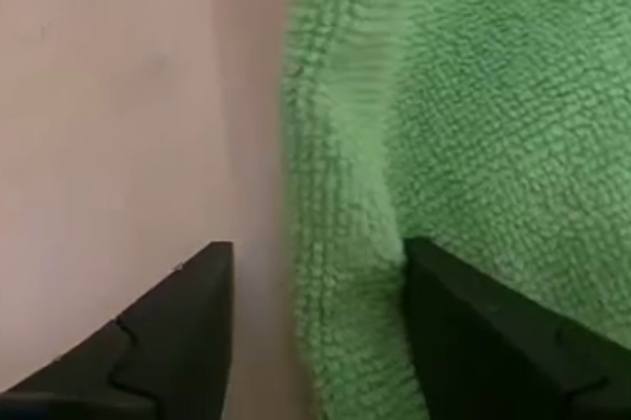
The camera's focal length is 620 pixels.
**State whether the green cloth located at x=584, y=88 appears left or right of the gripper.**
Right.

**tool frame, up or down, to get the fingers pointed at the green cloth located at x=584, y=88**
Up.

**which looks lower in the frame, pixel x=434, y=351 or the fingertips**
Pixel x=434, y=351.

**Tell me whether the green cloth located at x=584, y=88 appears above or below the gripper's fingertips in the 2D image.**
Above.

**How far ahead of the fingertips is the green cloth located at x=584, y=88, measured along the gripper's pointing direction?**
1.9 cm.

